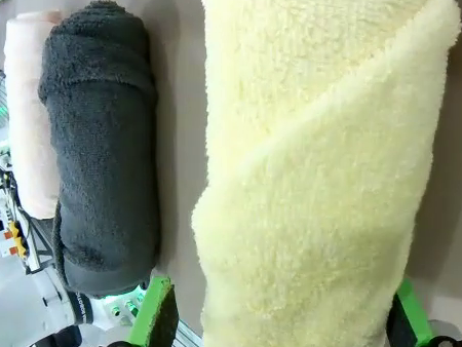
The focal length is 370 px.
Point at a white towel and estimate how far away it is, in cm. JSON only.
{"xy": [27, 31], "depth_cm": 25.5}
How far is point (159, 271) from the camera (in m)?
0.296
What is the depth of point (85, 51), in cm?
18.3
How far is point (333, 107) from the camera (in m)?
0.087
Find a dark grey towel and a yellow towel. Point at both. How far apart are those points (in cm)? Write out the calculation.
Dark grey towel: at (98, 92), depth ~ 19.3 cm
Yellow towel: at (331, 38), depth ~ 8.5 cm
Difference in the image plane ~ 12.2 cm
Depth difference = 19.3 - 8.5 = 10.8 cm
Total distance = sqrt(difference in the image plane**2 + depth difference**2) = sqrt(12.2**2 + 10.8**2) = 16.3 cm
